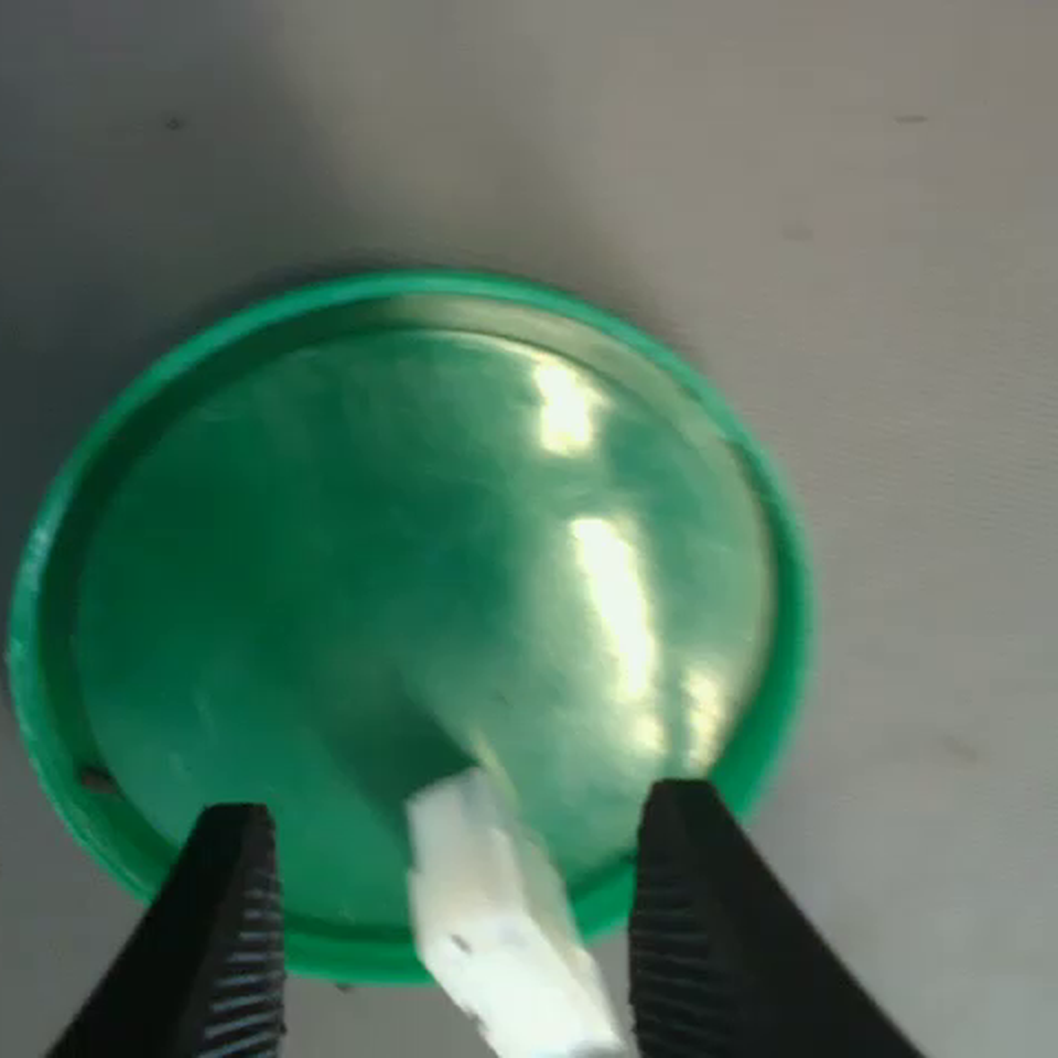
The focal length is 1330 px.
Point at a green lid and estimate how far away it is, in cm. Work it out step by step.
Location: (344, 554)
Edges: (68, 461), (756, 787)
Size in pixels = √((756 - 68)² + (787 - 461)²) = 761 px
Real size ≈ 9.0 cm
Depth = focal length · real size / size in pixels = 1330 · 9.0 / 761 = 15.7 cm
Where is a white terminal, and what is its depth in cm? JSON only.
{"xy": [497, 926], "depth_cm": 14.1}
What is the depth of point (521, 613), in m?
0.155
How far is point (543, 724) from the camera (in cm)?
16.1
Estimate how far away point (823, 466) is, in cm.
15.3
